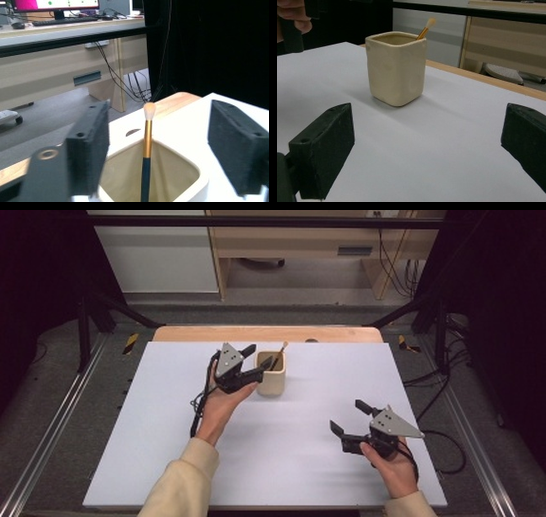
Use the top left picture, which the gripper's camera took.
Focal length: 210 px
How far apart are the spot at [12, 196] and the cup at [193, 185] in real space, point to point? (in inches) My estimate is 4.7 in.
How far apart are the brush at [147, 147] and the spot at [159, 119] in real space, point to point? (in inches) My estimate is 11.3 in.
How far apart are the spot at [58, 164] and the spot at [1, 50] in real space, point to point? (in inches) My estimate is 37.8 in.
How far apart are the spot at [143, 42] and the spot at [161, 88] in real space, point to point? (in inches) My estimate is 18.5 in.
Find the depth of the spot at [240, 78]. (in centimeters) About 105.9 cm from the camera.
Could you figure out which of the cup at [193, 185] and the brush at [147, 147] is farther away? The brush, it's more distant.
